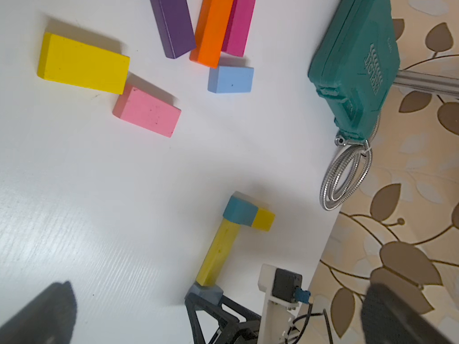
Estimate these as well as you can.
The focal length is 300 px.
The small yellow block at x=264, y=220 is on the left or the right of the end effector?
right
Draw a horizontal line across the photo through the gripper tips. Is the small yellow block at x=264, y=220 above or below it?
above
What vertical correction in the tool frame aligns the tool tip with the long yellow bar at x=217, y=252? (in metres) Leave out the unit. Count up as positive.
-0.236
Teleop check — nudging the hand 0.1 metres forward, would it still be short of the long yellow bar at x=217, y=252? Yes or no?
yes
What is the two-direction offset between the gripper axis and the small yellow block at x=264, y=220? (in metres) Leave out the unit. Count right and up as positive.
(0.072, -0.245)
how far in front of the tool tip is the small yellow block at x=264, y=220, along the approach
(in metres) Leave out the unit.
0.298
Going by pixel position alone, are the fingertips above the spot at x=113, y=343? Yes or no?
yes
